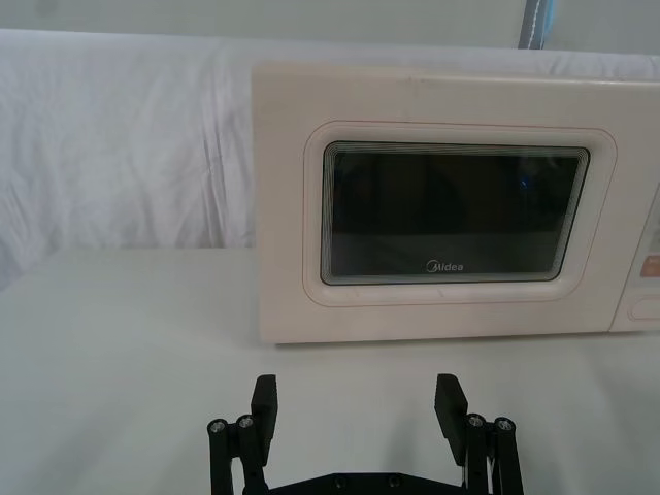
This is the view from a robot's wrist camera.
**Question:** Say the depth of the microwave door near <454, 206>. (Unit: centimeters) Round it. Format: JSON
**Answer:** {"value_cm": 35}

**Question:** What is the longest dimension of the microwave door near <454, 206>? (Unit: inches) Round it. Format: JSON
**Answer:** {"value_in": 9}

